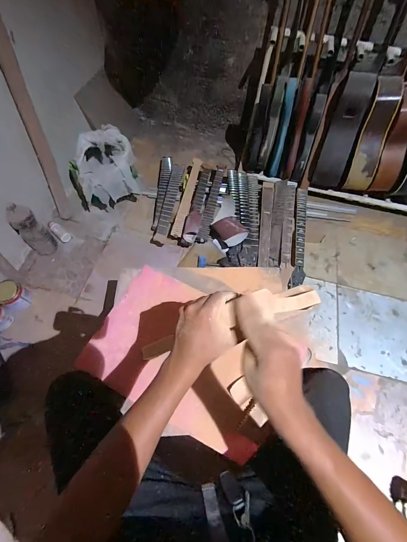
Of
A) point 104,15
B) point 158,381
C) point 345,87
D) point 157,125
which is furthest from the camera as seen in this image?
point 157,125

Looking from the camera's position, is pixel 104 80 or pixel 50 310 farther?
pixel 104 80

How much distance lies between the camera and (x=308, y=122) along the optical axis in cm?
123.0

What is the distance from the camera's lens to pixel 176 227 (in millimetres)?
1269

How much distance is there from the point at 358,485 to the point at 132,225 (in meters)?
1.268

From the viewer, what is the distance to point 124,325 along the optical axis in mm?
690

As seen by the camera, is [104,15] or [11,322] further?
[104,15]

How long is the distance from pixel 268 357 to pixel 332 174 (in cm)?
132.1

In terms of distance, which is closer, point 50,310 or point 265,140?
point 50,310

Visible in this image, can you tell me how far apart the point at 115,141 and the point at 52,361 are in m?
1.026

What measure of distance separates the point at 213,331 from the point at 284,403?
0.124 metres

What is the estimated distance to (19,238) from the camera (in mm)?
1112

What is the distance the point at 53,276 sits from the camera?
3.831ft

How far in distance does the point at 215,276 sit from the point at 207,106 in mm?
1354

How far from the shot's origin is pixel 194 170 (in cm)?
140.2

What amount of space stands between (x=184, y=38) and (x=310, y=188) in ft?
3.601

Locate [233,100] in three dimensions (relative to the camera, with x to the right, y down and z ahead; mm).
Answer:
(186, -1047, 1536)

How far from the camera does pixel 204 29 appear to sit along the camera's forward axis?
4.454 ft

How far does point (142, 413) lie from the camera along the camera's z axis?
1.072ft

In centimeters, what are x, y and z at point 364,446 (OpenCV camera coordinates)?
(60.5, 66.0, 94.0)

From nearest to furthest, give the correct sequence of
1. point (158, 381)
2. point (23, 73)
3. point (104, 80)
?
point (158, 381), point (23, 73), point (104, 80)

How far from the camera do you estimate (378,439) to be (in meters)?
0.951

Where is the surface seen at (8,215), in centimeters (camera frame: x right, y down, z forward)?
(-78.8, -22.4, 100.9)
